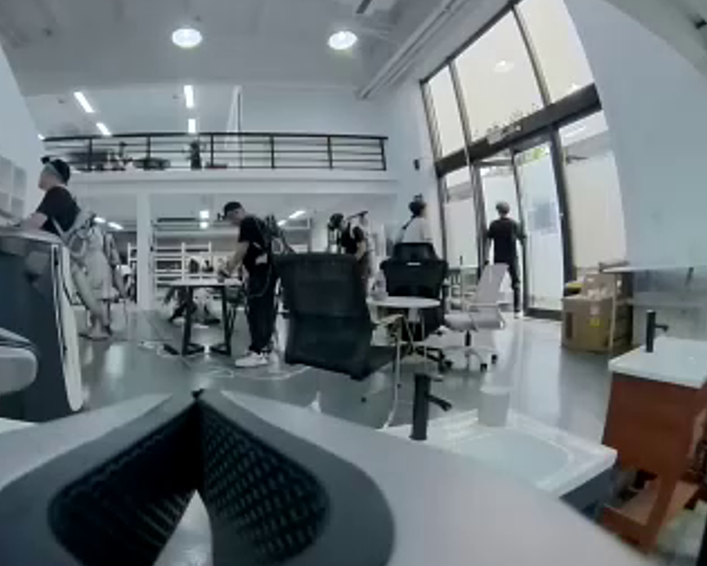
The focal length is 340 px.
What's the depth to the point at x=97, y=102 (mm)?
~4736 mm
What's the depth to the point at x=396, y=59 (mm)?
~5662 mm
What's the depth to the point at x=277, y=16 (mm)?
~4948 mm
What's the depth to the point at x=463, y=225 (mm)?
~6047 mm
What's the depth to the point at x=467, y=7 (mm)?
~4393 mm
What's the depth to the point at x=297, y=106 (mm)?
~6404 mm
